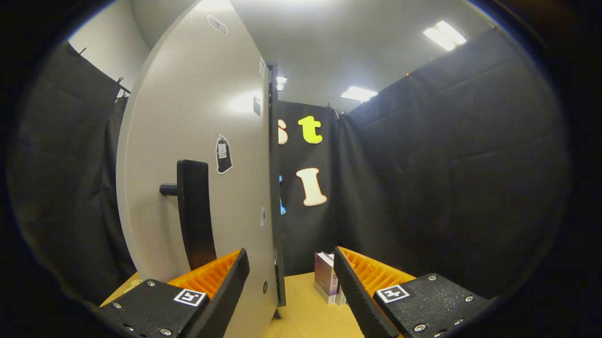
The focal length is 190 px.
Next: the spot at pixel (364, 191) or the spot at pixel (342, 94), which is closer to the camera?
the spot at pixel (364, 191)
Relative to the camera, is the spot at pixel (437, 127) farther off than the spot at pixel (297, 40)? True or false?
false
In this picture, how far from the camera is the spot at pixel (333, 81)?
roughly 2.80 m
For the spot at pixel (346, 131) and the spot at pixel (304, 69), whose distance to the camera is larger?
the spot at pixel (304, 69)
